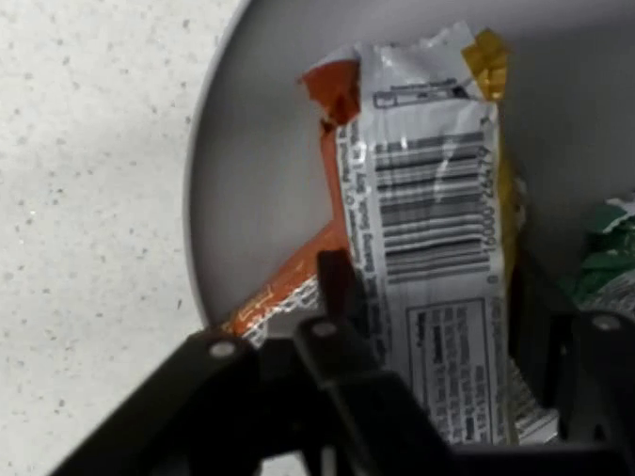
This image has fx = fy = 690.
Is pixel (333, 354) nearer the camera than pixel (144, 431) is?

no

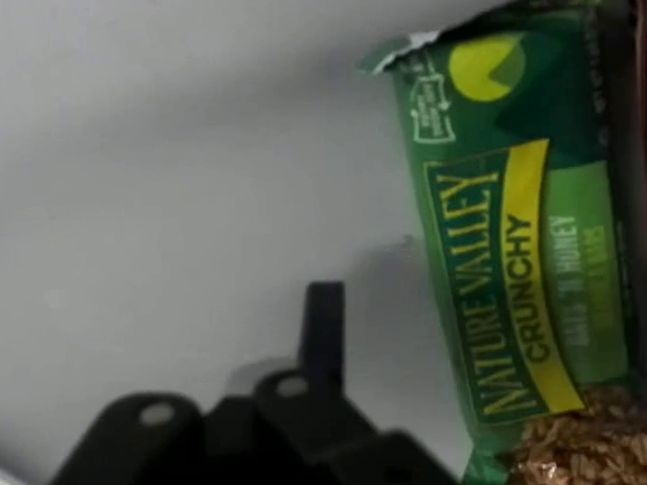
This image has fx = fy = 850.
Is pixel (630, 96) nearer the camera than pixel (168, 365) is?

yes

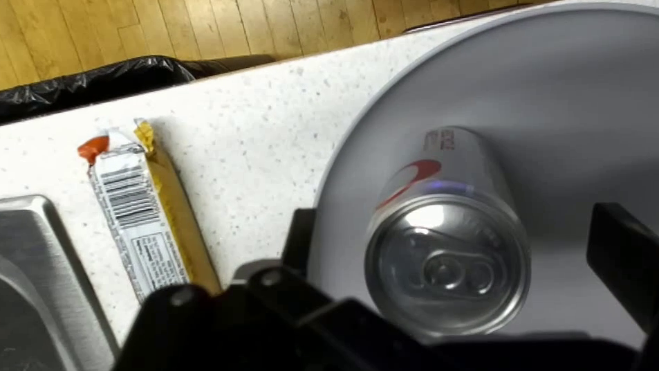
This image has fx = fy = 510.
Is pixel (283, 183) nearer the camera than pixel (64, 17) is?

yes

